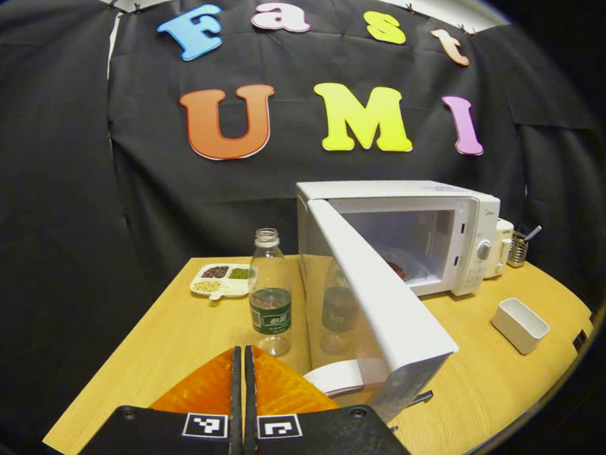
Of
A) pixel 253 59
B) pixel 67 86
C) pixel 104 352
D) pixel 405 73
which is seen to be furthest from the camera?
pixel 405 73

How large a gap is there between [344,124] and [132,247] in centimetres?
83.4

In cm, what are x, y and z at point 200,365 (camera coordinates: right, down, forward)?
(-14.0, 23.0, 29.7)

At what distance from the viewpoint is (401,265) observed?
1.773 feet

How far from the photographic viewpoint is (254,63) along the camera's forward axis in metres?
0.667

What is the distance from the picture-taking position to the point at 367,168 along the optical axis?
2.671 ft

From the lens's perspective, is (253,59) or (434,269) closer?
(434,269)

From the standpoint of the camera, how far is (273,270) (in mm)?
302

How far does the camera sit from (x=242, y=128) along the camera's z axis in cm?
71.1

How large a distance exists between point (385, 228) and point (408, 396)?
543 millimetres

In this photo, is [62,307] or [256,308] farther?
[62,307]

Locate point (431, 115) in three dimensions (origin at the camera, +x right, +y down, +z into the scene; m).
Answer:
(0.520, -0.482, 0.799)

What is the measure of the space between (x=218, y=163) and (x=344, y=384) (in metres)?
0.739

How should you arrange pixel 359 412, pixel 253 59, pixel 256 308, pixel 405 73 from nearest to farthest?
pixel 359 412 → pixel 256 308 → pixel 253 59 → pixel 405 73

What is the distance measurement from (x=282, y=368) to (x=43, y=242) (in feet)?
2.268

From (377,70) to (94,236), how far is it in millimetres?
1141

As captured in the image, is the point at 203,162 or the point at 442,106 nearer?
the point at 203,162

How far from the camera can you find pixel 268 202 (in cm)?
76.7

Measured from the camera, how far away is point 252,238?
776mm

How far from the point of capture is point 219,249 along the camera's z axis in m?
0.771

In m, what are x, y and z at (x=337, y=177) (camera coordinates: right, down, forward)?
(0.115, -0.183, 0.803)

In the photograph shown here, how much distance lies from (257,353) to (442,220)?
0.469 metres

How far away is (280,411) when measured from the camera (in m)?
0.072
